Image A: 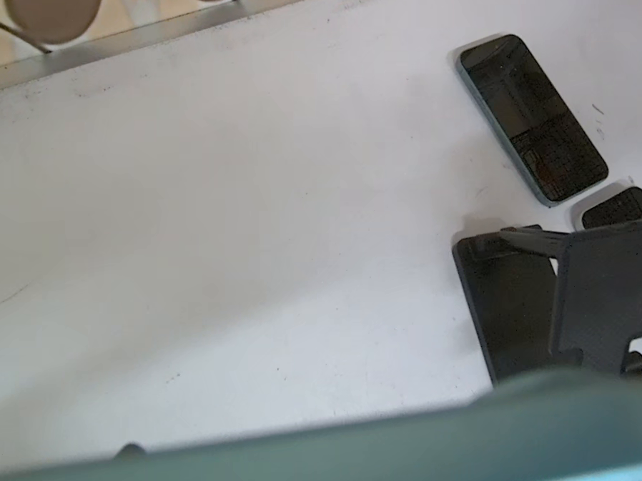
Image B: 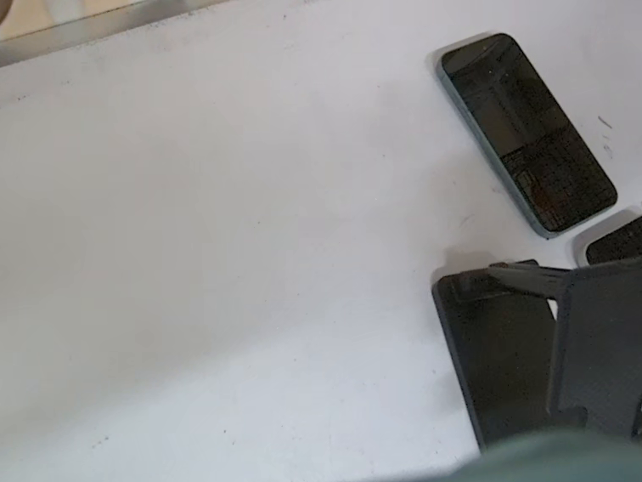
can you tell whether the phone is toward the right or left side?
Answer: Right
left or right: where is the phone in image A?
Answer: Right
